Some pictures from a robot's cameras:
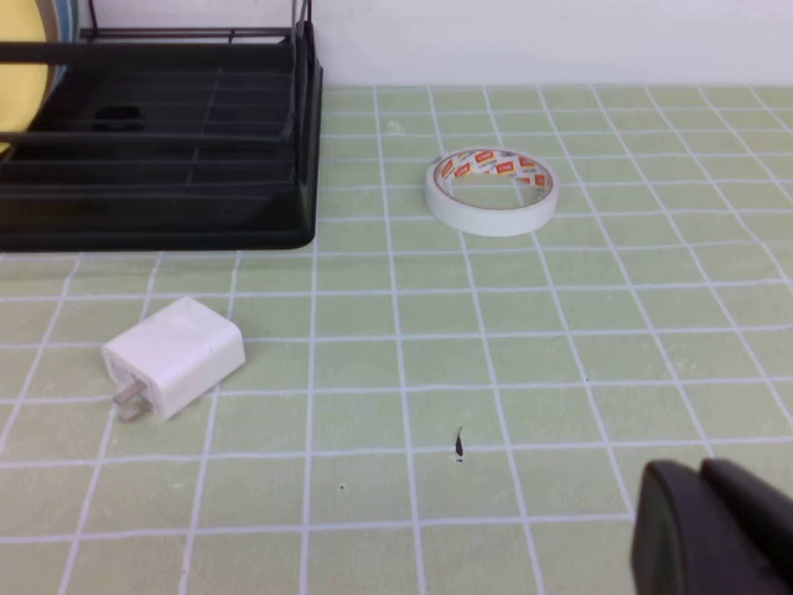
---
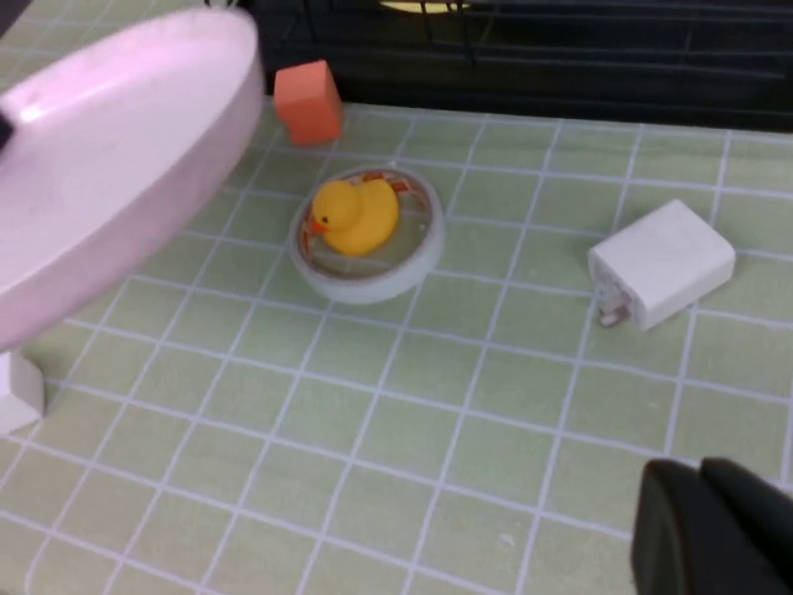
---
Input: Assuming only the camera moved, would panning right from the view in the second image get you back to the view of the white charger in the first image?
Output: Yes
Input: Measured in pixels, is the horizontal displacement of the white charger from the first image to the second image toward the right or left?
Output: Right
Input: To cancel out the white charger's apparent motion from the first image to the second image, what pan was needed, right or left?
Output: Right
